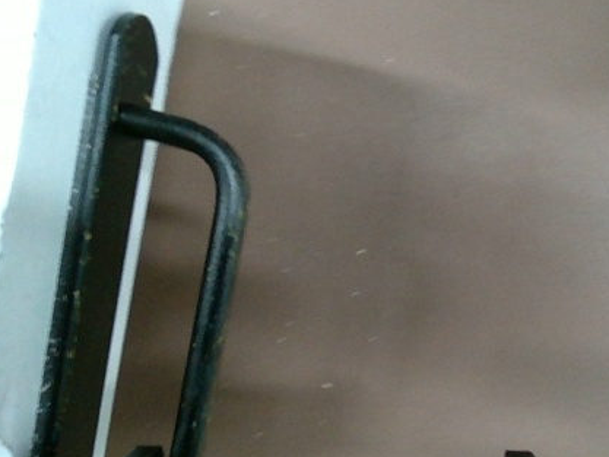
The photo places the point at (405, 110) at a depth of 28.2 cm.
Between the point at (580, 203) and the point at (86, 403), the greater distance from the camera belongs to the point at (580, 203).
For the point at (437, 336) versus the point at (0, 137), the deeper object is the point at (437, 336).
